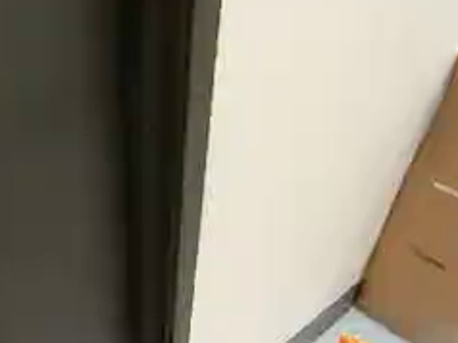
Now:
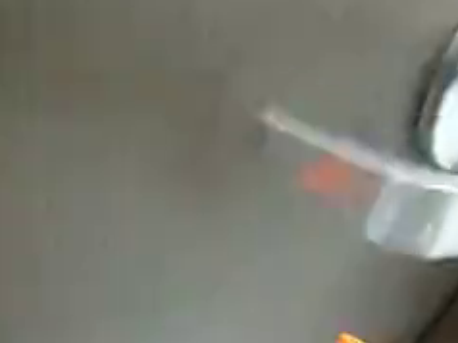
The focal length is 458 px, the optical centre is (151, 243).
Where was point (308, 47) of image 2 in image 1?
out of view
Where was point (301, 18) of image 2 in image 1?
out of view
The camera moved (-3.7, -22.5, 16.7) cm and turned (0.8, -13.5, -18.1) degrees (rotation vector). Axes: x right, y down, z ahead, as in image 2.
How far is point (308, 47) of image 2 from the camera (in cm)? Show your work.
In image 1: out of view, so can't triangulate
Depth by eye ≈ 13.7 cm
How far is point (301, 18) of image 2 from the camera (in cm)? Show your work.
In image 1: out of view, so can't triangulate
Depth by eye ≈ 13.0 cm
